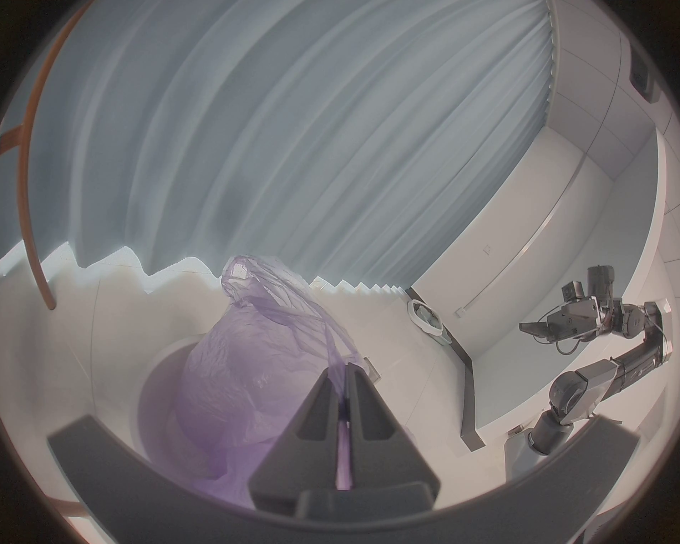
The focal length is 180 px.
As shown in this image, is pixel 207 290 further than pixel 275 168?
Yes

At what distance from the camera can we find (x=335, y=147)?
49.2 centimetres

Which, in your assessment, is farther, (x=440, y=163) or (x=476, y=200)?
(x=476, y=200)

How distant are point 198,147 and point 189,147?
2.5cm

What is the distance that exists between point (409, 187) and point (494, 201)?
1.52 meters

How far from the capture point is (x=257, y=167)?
0.40 meters

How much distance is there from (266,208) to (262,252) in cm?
17.2

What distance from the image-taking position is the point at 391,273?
1376 mm

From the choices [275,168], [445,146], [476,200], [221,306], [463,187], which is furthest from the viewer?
[476,200]

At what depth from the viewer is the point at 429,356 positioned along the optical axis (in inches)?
46.34

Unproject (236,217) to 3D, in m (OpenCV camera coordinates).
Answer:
(-0.284, -0.150, 0.455)

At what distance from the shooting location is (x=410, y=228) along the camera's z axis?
1010 mm

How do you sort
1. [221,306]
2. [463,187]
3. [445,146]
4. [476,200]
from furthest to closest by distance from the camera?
[476,200]
[463,187]
[445,146]
[221,306]

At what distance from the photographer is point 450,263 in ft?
5.83

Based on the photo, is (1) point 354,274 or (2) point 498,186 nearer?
(1) point 354,274

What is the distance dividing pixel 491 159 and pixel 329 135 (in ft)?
4.00

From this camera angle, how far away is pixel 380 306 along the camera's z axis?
129.1 cm

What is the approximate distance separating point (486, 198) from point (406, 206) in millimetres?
1295

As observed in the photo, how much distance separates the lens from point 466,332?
1.62 meters

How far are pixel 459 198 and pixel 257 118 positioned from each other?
4.104ft

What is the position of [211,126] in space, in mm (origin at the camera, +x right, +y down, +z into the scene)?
(-254, -287, 257)

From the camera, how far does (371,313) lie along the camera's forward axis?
1131mm

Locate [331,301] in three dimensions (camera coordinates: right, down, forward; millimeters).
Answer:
(-42, 152, 958)
